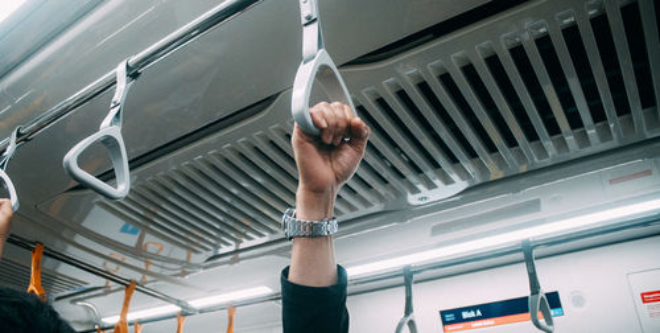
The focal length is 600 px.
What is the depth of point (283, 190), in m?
1.215
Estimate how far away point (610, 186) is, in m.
1.190
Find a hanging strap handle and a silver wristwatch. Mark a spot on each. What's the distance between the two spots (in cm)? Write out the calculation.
Hanging strap handle: at (110, 144), depth ~ 83.7 cm
Silver wristwatch: at (306, 226), depth ~ 80.8 cm
Gap across the image ~ 29.7 cm
Depth gap = 83.7 - 80.8 = 2.9 cm
Distance = sqrt(gap across the image**2 + depth gap**2) = sqrt(29.7**2 + 2.9**2) = 29.8 cm
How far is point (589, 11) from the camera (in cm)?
80.1
